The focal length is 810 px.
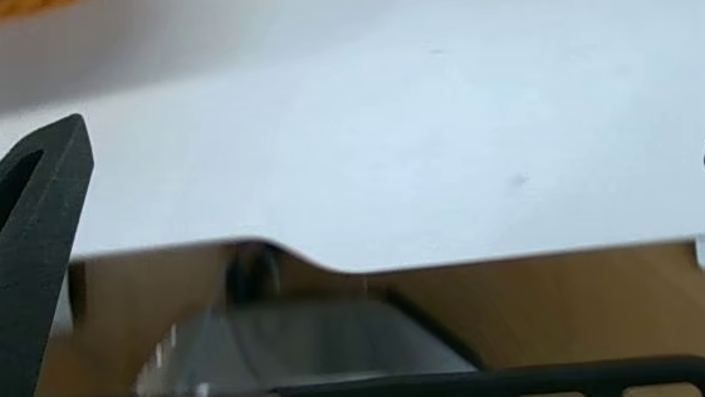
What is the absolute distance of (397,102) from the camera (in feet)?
1.403

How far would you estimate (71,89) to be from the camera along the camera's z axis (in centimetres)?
48.4

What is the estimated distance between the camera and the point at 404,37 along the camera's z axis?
432mm

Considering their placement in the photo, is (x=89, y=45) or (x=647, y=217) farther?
(x=89, y=45)

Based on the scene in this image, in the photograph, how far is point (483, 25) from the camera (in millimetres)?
422

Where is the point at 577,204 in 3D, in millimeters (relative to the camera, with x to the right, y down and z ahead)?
(108, 2, 395)

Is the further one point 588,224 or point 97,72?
point 97,72

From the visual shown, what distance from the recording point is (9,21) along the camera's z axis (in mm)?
503

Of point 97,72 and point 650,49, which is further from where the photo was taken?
point 97,72

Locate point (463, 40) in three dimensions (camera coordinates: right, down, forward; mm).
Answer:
(57, -83, 424)

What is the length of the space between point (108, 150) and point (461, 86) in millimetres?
207

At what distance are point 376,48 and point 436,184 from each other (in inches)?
3.22

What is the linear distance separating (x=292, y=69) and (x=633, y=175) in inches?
7.34

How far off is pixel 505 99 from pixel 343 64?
0.089 m

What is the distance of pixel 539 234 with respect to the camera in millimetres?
398

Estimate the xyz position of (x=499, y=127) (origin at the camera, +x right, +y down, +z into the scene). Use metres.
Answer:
(0.074, -0.036, 0.412)

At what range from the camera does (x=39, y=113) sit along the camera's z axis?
1.597ft

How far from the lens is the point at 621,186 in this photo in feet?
1.284

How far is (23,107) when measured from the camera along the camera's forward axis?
1.609 ft

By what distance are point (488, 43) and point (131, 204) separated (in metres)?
0.217
